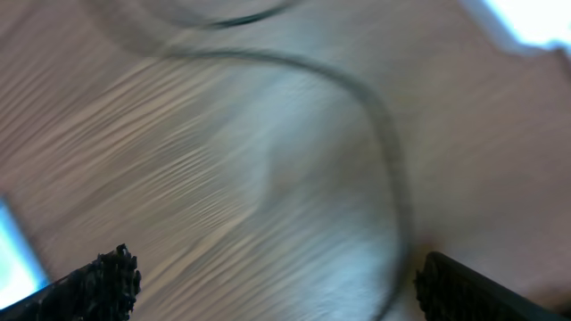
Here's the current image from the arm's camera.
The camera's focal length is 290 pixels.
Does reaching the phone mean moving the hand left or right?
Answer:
left
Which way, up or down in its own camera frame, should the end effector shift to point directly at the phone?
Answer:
down
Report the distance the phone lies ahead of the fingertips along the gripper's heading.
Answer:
0.145 metres
